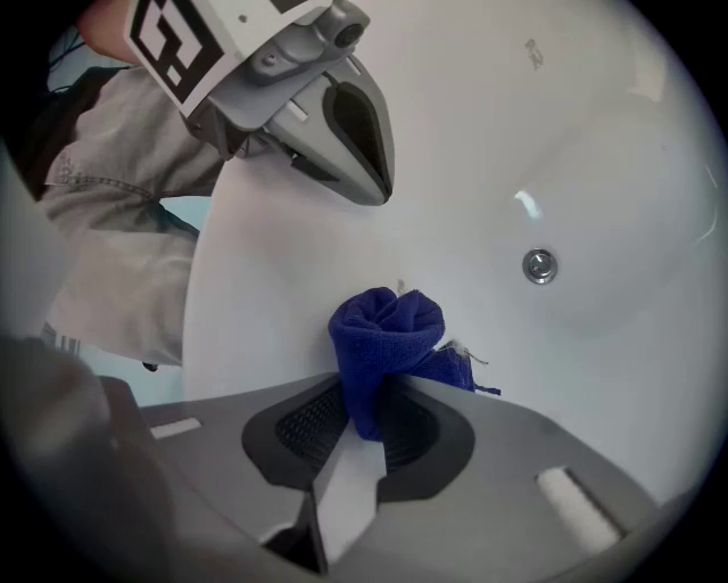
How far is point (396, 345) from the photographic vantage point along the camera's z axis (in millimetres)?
85

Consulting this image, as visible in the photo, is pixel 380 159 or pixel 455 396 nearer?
pixel 455 396

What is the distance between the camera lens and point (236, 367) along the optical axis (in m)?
0.133

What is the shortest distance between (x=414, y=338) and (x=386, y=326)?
1.8 centimetres

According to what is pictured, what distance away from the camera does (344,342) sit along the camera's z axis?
0.291 feet

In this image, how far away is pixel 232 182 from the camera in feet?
0.482

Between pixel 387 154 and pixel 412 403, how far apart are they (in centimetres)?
16.3

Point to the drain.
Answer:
(540, 268)

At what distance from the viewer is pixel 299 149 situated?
77 millimetres

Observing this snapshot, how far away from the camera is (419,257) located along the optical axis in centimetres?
19.5

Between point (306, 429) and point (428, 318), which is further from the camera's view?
point (428, 318)

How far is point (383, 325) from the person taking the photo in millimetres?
98

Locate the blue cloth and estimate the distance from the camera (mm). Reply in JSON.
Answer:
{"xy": [385, 333], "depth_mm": 87}

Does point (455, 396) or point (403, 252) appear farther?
point (403, 252)

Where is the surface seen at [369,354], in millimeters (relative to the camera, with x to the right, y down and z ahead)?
(3, 33, 84)

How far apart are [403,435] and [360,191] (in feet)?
0.495

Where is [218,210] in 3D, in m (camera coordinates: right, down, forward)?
(-0.155, -0.084, 0.141)

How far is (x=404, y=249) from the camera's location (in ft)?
0.626

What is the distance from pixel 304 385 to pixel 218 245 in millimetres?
159
